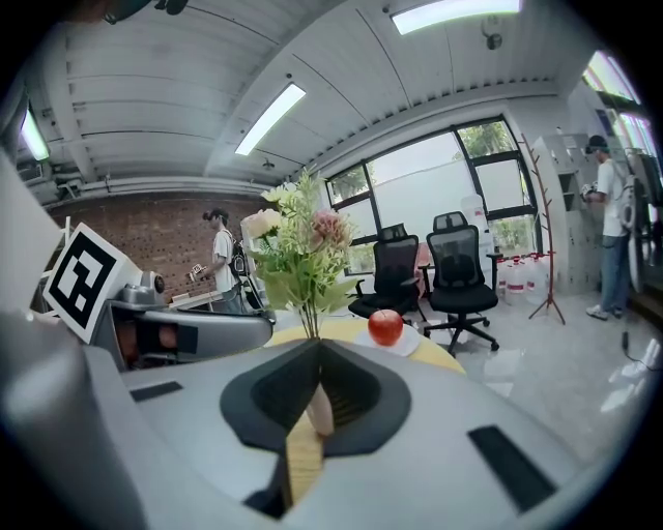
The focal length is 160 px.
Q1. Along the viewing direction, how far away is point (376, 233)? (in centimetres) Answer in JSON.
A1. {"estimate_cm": 283.0}

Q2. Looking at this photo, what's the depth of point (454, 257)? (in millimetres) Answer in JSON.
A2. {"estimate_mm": 1234}

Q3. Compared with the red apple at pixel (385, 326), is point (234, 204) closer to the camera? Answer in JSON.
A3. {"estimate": false}

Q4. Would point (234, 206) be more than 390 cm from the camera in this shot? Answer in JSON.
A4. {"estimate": false}

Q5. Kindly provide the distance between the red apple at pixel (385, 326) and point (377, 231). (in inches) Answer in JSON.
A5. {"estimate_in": 106.7}

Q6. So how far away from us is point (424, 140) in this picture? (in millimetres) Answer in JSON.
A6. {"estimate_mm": 1959}

